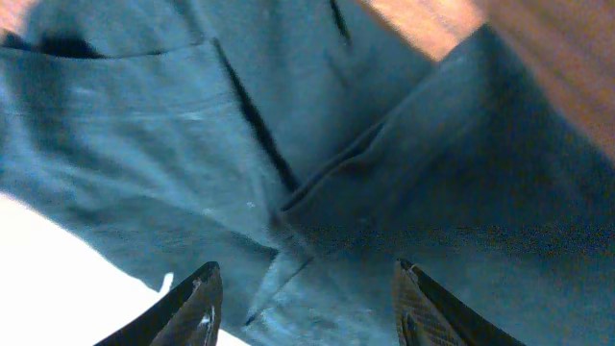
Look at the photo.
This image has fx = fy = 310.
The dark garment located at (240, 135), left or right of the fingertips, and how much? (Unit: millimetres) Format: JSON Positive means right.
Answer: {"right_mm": -28}
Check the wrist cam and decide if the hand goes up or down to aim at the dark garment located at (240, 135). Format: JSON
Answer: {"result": "up"}
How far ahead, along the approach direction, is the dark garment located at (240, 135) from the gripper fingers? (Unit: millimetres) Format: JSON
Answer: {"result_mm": 58}
